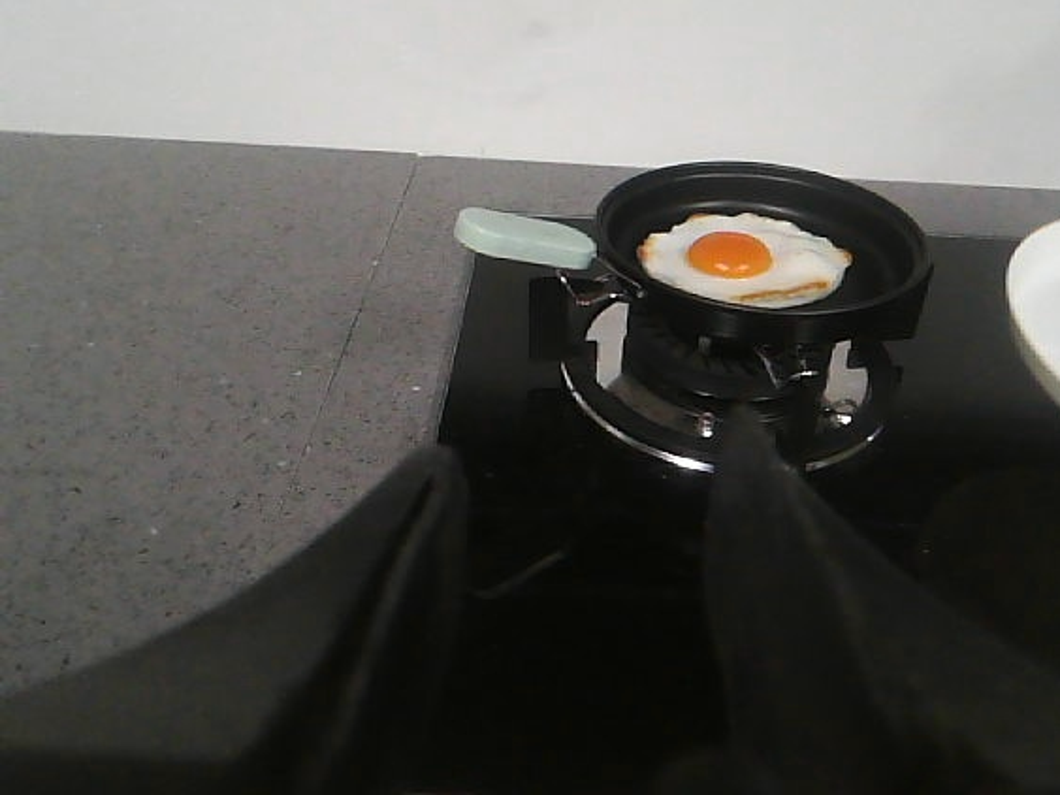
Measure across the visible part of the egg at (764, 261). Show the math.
Physical size: about 10.1 cm
Edge pixels: (643, 244), (844, 273)
Apparent size = sqrt((844 - 643)^2 + (273 - 244)^2) = 203 px
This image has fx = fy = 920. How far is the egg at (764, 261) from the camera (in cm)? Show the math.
Distance from the camera = focal length * physical size / apparent size = 920 * 10.1 / 203 = 45.8 cm
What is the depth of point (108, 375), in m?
0.473
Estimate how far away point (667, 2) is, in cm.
66.0
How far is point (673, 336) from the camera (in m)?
0.466
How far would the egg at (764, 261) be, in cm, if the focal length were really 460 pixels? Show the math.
Distance from the camera = focal length * physical size / apparent size = 460 * 10.1 / 203 = 22.9 cm
